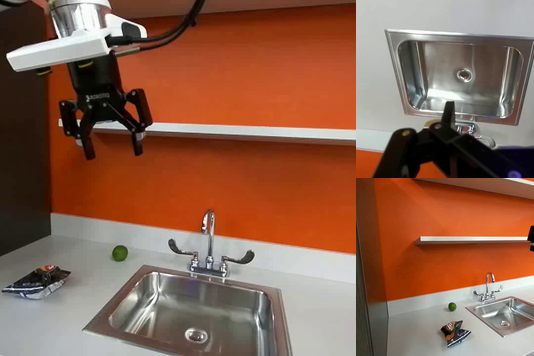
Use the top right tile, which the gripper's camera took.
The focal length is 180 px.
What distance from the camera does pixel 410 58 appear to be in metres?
0.72

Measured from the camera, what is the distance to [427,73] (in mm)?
787

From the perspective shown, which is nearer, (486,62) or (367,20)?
(367,20)

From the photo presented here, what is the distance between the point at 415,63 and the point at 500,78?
1.141ft

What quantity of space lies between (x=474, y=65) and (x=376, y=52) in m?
0.36

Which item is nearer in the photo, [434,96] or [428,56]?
[428,56]

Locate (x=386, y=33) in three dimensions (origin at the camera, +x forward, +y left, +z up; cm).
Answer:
(61.8, 18.9, 18.1)

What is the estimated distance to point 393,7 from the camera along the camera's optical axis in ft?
1.85

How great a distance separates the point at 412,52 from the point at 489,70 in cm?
30.7

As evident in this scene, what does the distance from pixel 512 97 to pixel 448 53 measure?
0.30 metres

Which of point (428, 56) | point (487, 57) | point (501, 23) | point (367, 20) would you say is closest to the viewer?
point (501, 23)

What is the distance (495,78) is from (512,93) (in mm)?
93

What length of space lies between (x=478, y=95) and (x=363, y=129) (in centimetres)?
58.6

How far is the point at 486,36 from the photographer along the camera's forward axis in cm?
53.4

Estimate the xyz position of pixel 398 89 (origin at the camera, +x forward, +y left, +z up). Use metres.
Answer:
(0.746, 0.180, -0.002)

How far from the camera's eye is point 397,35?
611mm

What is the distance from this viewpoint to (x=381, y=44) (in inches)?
25.50

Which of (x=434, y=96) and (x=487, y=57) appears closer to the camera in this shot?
(x=487, y=57)

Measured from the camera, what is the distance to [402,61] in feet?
2.24

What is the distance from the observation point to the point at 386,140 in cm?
87.4

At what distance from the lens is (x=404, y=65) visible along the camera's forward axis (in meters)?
0.70

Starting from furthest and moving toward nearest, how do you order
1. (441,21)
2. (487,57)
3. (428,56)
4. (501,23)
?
1. (428,56)
2. (487,57)
3. (441,21)
4. (501,23)

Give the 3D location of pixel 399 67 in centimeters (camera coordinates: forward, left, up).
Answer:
(68.3, 16.1, 8.0)
